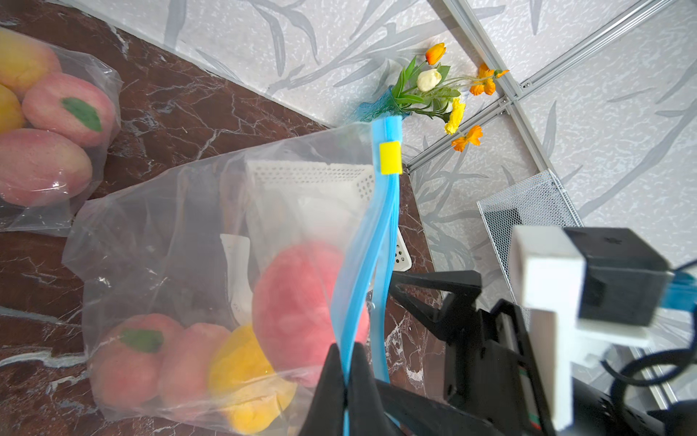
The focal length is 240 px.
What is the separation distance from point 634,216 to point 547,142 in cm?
25.6

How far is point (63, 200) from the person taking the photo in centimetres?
26.3

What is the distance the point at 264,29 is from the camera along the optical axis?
0.492 meters

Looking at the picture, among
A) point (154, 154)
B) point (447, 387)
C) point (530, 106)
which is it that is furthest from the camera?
point (530, 106)

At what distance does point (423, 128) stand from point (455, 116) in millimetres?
315

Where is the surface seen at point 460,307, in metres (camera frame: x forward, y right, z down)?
(0.202, 0.094, 0.071)

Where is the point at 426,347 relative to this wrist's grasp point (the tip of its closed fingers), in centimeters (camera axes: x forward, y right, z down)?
(53.5, 20.4, 26.6)

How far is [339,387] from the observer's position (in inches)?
2.83

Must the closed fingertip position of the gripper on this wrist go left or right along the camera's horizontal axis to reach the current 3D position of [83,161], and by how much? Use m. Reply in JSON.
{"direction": "left", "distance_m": 0.302}

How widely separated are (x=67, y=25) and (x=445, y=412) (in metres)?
0.638

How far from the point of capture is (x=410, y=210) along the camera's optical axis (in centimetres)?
83.9

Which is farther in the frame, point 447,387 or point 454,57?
point 454,57

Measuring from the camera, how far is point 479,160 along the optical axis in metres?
0.830

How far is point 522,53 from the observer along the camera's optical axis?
65.3cm

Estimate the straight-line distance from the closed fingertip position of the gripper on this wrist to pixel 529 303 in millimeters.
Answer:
86

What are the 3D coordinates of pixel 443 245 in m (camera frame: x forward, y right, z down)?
(0.883, 0.348, 0.096)

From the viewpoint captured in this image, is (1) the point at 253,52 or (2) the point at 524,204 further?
(2) the point at 524,204

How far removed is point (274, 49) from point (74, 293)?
0.514 metres

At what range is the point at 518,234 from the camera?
12.1 cm

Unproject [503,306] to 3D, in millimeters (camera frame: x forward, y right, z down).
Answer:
(185, 119, 64)

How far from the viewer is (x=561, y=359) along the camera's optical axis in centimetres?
11.3

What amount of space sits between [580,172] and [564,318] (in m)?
0.755

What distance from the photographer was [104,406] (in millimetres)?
257

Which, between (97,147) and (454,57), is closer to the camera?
(97,147)

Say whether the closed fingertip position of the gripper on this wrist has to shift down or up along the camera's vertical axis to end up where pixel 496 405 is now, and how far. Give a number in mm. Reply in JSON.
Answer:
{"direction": "down", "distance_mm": 45}

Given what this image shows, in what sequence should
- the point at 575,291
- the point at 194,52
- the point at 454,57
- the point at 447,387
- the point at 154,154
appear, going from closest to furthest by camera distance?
the point at 575,291
the point at 447,387
the point at 154,154
the point at 194,52
the point at 454,57

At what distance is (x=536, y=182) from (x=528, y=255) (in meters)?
0.697
